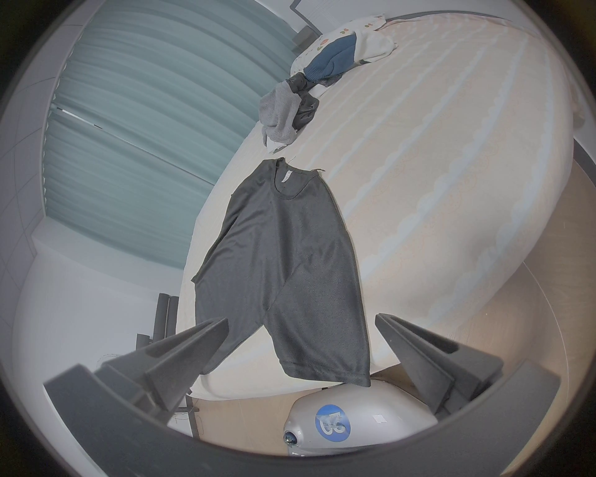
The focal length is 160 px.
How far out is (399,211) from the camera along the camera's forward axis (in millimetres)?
151

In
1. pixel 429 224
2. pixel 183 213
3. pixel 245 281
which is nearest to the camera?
pixel 429 224

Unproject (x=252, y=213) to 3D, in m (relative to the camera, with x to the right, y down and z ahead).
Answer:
(-0.117, -0.066, 0.402)

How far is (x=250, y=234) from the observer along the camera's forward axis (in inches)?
14.69

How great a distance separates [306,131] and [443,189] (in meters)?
0.360

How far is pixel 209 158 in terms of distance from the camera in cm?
135.0

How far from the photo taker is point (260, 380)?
0.675ft

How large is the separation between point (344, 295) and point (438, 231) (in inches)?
4.45

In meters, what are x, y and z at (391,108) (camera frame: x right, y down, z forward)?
(0.155, -0.216, 0.196)

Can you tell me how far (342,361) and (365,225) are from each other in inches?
5.93

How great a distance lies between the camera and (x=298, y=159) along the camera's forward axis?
0.342m

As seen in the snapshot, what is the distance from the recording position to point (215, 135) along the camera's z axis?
4.027 ft

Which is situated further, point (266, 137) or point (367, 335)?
point (266, 137)

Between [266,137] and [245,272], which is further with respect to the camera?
[266,137]

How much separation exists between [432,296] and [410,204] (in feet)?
0.301

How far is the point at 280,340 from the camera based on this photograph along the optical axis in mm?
203

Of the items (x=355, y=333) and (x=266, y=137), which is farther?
(x=266, y=137)

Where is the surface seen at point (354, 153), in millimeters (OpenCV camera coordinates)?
(89, -133, 226)

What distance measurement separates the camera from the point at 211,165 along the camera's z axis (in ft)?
4.605

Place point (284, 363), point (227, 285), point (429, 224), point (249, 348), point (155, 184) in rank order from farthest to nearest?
point (155, 184)
point (227, 285)
point (249, 348)
point (284, 363)
point (429, 224)

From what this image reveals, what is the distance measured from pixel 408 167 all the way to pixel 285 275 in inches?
8.74

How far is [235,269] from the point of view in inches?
14.63

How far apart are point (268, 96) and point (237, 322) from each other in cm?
60.3
